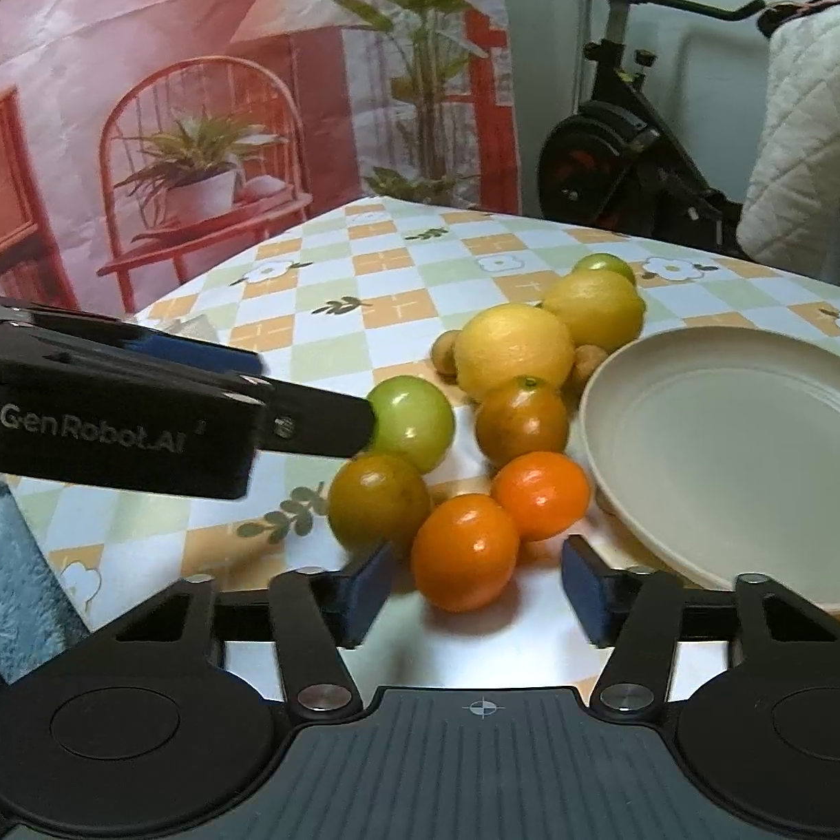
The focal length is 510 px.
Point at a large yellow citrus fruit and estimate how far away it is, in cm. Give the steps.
Location: (509, 341)
Edges: (454, 360), (570, 337)
Size in pixels = sqrt((570 - 454)^2 + (360 - 337)^2) = 118 px
Real size: about 6.1 cm
Distance from the camera = focal length * real size / size in pixels = 510 * 6.1 / 118 = 26.4 cm
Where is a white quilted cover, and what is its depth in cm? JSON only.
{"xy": [831, 67], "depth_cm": 47.0}
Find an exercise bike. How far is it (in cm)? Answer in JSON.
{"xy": [613, 164], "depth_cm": 114.3}
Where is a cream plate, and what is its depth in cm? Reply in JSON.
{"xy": [743, 449], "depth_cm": 23.5}
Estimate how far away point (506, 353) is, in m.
0.247
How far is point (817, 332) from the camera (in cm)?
32.9
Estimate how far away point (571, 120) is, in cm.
121.0
